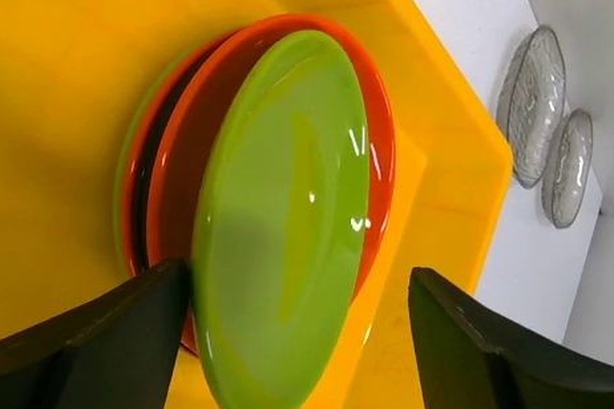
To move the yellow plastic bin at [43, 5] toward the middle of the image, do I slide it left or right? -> right
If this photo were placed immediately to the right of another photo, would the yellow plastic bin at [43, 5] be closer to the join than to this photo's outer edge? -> yes
